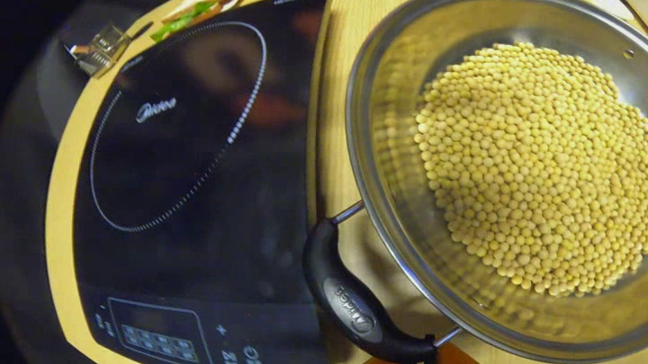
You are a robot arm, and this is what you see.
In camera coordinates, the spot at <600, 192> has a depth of 118 mm.
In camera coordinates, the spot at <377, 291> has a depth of 153 mm.
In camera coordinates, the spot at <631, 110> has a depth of 117 mm.
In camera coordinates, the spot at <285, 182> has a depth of 151 mm.
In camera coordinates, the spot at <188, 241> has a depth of 161 mm.
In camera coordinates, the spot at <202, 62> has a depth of 189 mm.
